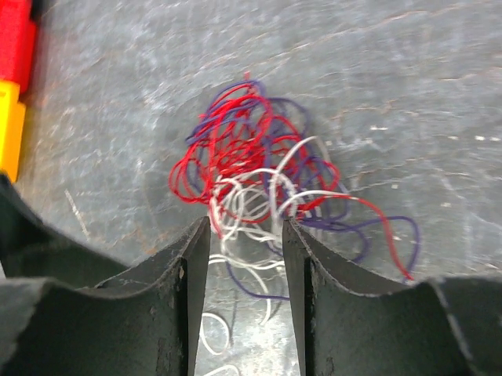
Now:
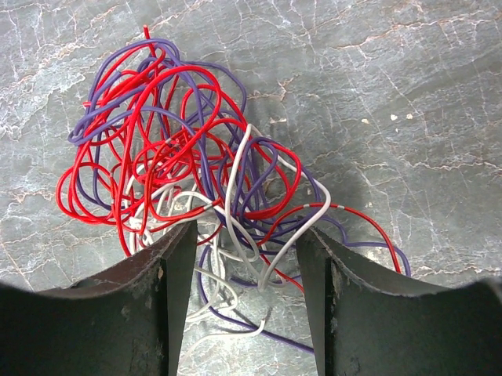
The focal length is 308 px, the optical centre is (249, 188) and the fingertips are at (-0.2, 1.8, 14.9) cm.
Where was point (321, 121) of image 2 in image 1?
[416, 133]
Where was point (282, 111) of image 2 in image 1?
[383, 122]
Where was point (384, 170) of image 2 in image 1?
[465, 179]
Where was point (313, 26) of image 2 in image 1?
[421, 61]
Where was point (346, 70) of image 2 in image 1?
[444, 96]
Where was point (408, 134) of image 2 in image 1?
[491, 152]
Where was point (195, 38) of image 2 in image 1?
[323, 61]
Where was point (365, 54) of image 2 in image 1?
[462, 86]
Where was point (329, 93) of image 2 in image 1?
[426, 113]
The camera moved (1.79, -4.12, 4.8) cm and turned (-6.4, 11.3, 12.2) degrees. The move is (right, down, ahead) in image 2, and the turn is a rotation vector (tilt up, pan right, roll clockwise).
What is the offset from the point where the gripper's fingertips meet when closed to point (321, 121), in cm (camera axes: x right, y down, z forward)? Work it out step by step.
Match in image 1: (416, 133)
Lens distortion: small
With the camera's turn undone = (416, 133) rotated by (6.4, -11.3, -12.2) degrees = (331, 76)
Parallax in y = 76 - 121 = -45 px
Pixels from centre = 76 - 188 = -112 px
Depth = (focal length · move down - pixels from centre · move ahead) / parallax = (308 · (-4.12) - (-112) · 4.8) / (-45) = (-1268.96 - (-537.6)) / (-45) = -731.36 / (-45) = 16.3 cm
Right of the camera = (x - centre x) · depth / focal length = (321 - 249) · 16.3 / 308 = 3.8 cm
Down from the camera = (y - centre y) · depth / focal length = (121 - 188) · 16.3 / 308 = -3.5 cm
Offset = (right, down, depth) - fingertips = (3.8, -3.5, 16.3) - (-0.2, 1.8, 14.9) = (4.0, -5.3, 1.4) cm
Would the fingertips close on that exact spot? no
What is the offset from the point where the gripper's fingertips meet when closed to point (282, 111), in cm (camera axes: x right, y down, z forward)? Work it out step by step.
Match in image 1: (383, 122)
Lens distortion: small
With the camera's turn undone = (383, 122) rotated by (6.4, -11.3, -12.2) degrees = (300, 70)
Parallax in y = 70 - 111 = -41 px
Pixels from centre = 70 - 188 = -118 px
Depth = (focal length · move down - pixels from centre · move ahead) / parallax = (308 · (-4.12) - (-118) · 4.8) / (-41) = (-1268.96 - (-566.4)) / (-41) = -702.56 / (-41) = 17.1 cm
Right of the camera = (x - centre x) · depth / focal length = (282 - 249) · 17.1 / 308 = 1.8 cm
Down from the camera = (y - centre y) · depth / focal length = (111 - 188) · 17.1 / 308 = -4.3 cm
Offset = (right, down, depth) - fingertips = (1.8, -4.3, 17.1) - (-0.2, 1.8, 14.9) = (2.0, -6.1, 2.2) cm
Would the fingertips close on that exact spot? no
